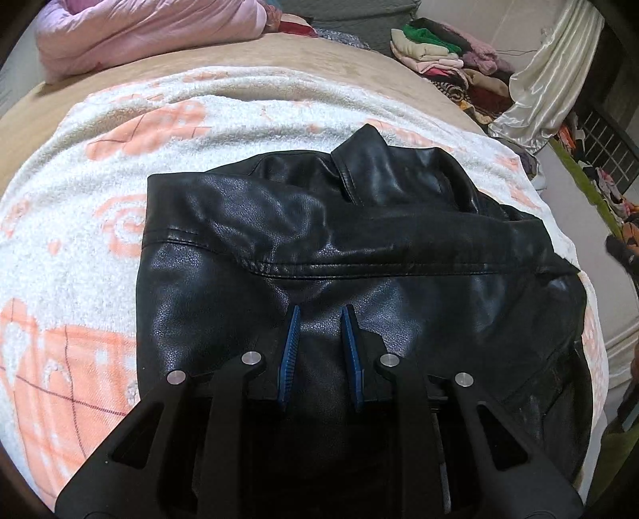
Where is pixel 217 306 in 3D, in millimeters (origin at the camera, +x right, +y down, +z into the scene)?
(-45, 22, 100)

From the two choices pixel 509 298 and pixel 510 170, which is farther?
pixel 510 170

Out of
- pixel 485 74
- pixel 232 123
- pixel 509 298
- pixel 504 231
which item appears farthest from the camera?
pixel 485 74

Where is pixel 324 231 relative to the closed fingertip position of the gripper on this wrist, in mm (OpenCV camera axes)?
(3, -48, 5)

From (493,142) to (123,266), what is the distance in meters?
0.81

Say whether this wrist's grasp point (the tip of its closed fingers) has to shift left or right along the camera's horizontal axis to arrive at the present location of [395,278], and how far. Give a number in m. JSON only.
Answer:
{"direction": "right", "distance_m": 0.041}

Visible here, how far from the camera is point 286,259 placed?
12.6 cm

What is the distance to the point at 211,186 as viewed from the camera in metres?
0.12

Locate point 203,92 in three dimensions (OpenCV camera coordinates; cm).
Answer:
(-14.1, -19.7, 22.5)

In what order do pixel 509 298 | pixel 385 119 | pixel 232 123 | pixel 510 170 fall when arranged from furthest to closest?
pixel 510 170
pixel 385 119
pixel 232 123
pixel 509 298

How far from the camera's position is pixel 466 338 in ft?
0.39

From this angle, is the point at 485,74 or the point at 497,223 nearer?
the point at 497,223

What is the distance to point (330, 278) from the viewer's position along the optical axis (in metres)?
0.13

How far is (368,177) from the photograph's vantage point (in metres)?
0.19

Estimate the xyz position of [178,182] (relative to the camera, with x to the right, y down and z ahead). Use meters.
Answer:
(-0.081, -0.041, 0.119)

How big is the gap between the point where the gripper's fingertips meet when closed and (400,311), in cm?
4.3

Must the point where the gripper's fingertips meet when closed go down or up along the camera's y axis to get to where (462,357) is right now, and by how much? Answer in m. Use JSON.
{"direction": "down", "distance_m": 0.022}

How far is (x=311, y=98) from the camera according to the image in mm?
296

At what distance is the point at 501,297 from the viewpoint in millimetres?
144

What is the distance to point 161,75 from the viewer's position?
292mm

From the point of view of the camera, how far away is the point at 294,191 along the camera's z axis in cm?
14.4

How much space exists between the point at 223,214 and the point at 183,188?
0.03m

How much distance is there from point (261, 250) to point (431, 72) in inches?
61.99

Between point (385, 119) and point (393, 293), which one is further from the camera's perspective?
point (385, 119)

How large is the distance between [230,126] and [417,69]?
147.6 cm

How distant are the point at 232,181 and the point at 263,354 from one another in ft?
0.31

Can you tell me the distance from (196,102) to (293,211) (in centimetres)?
20.5
